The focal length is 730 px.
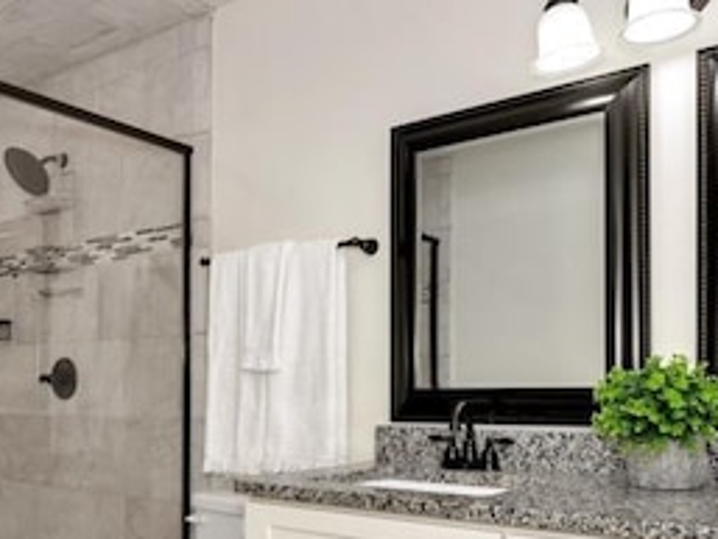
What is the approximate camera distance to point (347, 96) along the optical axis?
2.30 m

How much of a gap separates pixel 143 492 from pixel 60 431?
40 cm

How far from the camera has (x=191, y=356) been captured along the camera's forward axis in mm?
2638

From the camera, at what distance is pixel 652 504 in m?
1.25

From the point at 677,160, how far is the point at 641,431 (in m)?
0.65

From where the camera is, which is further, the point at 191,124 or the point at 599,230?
the point at 191,124

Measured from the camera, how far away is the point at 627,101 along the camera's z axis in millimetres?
1758

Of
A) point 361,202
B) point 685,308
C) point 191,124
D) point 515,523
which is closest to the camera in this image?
point 515,523

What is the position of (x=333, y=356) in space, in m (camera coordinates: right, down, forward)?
(-0.07, 0.26, 2.11)

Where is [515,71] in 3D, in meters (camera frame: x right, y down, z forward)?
(0.40, -0.49, 1.97)

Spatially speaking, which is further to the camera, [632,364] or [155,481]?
[155,481]

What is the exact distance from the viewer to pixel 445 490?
1489 mm

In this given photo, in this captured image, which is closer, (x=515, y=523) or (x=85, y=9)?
(x=515, y=523)

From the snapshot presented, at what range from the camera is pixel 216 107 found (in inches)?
106

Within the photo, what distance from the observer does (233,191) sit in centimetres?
258

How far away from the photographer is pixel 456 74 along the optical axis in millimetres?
2077

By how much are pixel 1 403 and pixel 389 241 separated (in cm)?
157

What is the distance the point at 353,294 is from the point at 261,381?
39cm

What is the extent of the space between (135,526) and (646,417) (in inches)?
75.0

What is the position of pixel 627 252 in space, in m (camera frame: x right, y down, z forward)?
(0.62, -0.03, 1.69)

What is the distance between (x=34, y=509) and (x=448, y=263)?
1.83 meters

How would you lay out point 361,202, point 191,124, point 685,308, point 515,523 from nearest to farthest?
point 515,523 < point 685,308 < point 361,202 < point 191,124

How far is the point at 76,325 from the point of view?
106 inches
